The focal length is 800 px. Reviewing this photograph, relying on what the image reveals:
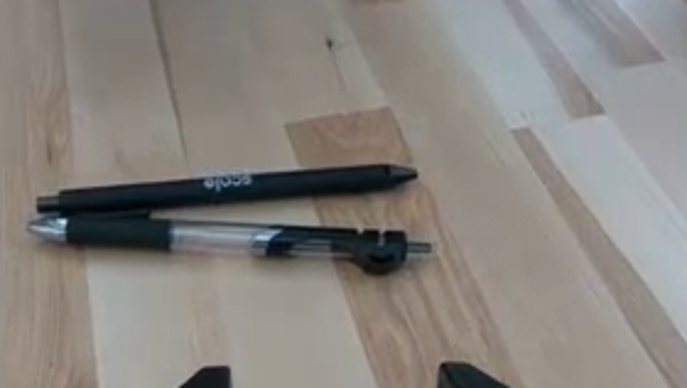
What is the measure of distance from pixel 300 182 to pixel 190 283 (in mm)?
59

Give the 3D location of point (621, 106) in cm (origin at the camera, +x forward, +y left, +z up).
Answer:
(35.8, -11.8, 3.6)

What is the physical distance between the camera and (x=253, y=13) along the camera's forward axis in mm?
393

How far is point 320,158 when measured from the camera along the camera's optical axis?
325mm

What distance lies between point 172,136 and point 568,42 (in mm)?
189

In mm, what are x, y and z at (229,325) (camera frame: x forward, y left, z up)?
(267, 39, -45)

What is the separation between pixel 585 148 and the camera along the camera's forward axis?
338 mm

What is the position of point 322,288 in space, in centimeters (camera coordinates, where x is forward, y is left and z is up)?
(28.0, 0.8, -3.4)

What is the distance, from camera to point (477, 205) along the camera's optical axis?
312 millimetres

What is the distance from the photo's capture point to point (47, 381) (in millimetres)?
247

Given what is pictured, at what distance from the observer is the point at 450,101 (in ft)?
1.161

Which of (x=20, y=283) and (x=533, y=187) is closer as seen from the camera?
(x=20, y=283)

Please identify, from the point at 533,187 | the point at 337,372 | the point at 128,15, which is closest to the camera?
the point at 337,372

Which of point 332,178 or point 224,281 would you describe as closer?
point 224,281

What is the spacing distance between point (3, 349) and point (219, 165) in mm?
111

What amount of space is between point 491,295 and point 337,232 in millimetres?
59

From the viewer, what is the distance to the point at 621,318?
28.0 cm

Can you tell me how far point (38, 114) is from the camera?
13.23 inches

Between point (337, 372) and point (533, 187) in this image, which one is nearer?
point (337, 372)

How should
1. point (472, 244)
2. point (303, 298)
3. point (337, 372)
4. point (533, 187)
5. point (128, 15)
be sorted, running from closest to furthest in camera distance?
point (337, 372) < point (303, 298) < point (472, 244) < point (533, 187) < point (128, 15)

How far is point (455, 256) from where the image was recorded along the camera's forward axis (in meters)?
0.294

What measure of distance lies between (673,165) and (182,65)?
0.698 ft

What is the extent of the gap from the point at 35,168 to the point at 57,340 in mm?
86
